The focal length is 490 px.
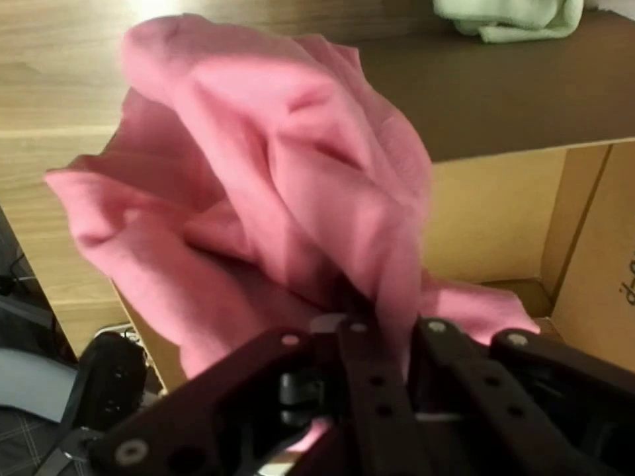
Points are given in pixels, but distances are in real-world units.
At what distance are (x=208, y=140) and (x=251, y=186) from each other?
1.8 centimetres

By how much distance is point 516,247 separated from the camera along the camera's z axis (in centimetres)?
67.7

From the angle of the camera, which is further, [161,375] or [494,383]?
[161,375]

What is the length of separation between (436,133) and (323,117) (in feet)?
0.67

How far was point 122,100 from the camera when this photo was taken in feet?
1.77

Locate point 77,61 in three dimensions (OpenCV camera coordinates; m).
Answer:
(-0.262, -0.192, 0.512)

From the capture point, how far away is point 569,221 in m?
0.60

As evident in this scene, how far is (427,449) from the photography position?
8.7 cm

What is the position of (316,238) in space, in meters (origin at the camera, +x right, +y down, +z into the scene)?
(0.000, 0.000, 0.145)

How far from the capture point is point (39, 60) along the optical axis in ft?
1.67

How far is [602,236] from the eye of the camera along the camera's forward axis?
20.72 inches

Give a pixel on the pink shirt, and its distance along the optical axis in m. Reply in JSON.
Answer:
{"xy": [266, 171], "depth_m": 0.143}

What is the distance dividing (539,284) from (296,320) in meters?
0.63

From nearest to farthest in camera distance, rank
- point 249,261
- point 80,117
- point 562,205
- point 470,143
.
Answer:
point 249,261
point 470,143
point 80,117
point 562,205

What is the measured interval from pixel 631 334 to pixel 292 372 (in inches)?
19.64

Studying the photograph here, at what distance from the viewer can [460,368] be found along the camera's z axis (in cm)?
10.5

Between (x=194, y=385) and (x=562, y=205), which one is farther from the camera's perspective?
(x=562, y=205)

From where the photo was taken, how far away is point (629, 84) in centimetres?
36.0
